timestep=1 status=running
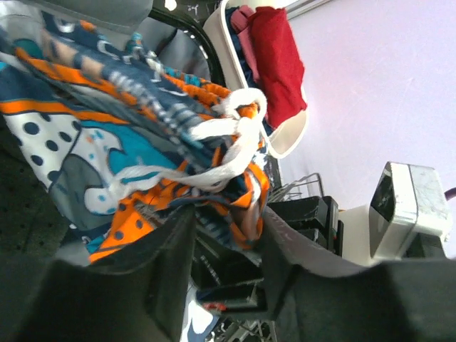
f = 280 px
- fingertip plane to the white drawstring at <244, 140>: 1.6 cm
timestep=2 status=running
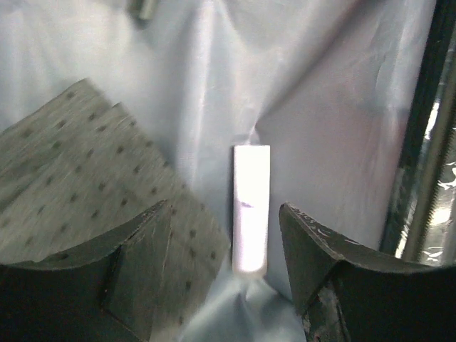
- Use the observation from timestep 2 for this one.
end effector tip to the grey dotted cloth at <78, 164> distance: 12.4 cm
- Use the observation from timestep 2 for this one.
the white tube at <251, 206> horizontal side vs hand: right
